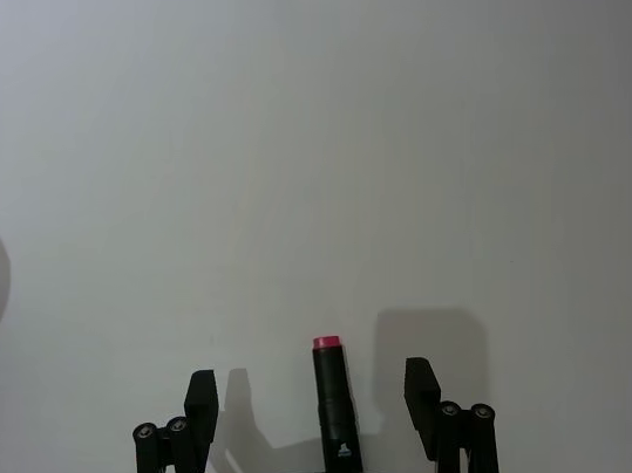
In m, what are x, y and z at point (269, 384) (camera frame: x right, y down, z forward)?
(-0.023, 0.074, 0.227)

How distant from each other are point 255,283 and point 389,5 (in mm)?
209

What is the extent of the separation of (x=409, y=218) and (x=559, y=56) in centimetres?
15.9

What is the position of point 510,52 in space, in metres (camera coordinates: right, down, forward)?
(0.128, -0.121, 0.307)

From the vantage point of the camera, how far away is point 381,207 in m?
0.263

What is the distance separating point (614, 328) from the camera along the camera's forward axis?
0.817ft

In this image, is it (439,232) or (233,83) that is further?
(233,83)

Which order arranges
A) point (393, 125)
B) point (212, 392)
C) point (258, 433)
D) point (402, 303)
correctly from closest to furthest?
1. point (212, 392)
2. point (258, 433)
3. point (402, 303)
4. point (393, 125)

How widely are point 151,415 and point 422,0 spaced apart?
0.303 metres

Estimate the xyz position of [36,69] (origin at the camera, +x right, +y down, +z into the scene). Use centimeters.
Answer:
(-17.4, -10.5, 28.2)

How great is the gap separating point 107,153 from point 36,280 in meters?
0.080

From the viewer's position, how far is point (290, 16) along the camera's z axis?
0.997 feet

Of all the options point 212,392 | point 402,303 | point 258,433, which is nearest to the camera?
point 212,392

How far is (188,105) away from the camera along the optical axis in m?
0.278

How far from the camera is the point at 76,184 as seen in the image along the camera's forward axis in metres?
0.254

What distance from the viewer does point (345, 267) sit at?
0.250m

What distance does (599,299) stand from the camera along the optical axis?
0.833ft

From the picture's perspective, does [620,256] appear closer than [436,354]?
No

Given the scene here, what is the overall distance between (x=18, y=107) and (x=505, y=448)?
0.330 meters

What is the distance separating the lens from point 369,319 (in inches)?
9.50

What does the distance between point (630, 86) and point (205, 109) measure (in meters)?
0.271

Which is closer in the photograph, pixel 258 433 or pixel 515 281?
pixel 258 433

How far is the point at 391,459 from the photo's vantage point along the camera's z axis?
22.0 centimetres
